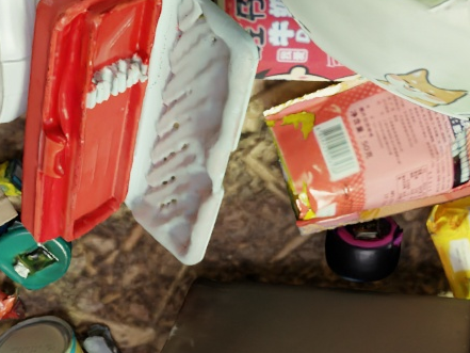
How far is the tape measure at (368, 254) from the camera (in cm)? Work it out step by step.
Endpoints: (324, 250), (401, 250)
Real size ~ 5.6 cm
Size in pixels = 401 - 324 = 77 px
Focal length ~ 980 px
Depth = focal length * real size / size in pixels = 980 * 5.6 / 77 = 71.3 cm
